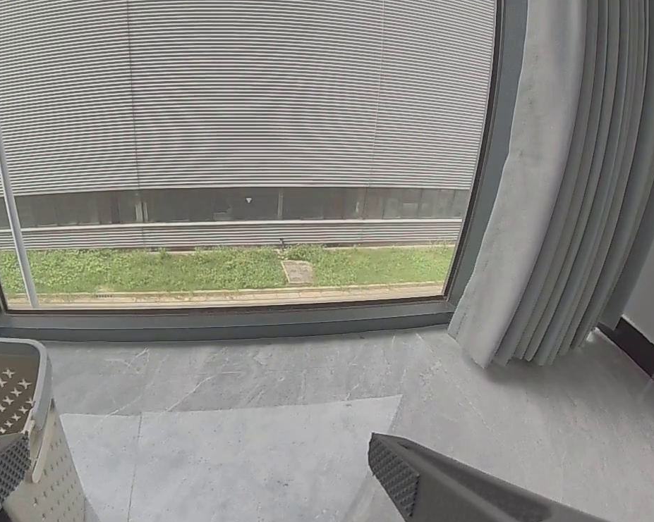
> At what distance from the camera does pixel [399, 402] appear?
About 35.6 inches from the camera.
> Camera-to-pixel [346, 392] range?
About 35.6 inches.
> Say which is nearer to the lens: pixel [35, 39] or pixel [350, 170].
The closer one is pixel [35, 39].
> Q: distance between pixel [250, 215] and pixel [257, 275]?
They're about 7.3 inches apart.
